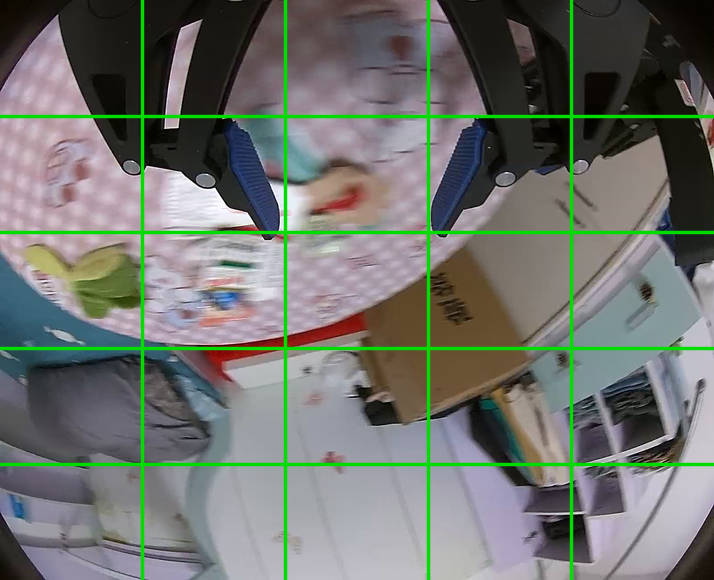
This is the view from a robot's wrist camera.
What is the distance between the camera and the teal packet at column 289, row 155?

17.4 centimeters.

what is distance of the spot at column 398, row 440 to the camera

131.8 centimeters.

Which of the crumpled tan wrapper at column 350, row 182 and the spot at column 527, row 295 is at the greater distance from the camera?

The spot at column 527, row 295.

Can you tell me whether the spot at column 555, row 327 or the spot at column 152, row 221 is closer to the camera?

The spot at column 152, row 221.

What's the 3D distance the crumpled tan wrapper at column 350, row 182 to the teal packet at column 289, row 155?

4.9 centimeters.

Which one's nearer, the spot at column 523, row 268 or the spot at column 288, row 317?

The spot at column 288, row 317.

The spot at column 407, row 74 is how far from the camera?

14.0 centimeters.

